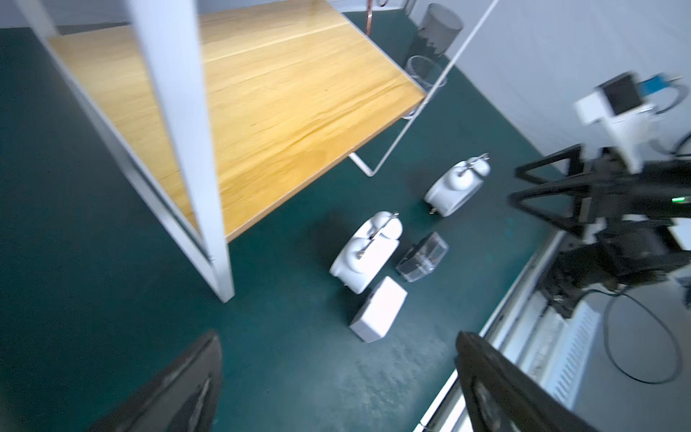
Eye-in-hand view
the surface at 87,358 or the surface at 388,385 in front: surface at 87,358
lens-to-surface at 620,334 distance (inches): 17.8
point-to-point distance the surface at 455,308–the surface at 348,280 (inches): 7.9
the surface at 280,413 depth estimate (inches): 9.9
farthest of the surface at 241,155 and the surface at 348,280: surface at 348,280
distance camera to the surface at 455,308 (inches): 14.6
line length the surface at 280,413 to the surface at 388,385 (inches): 5.0
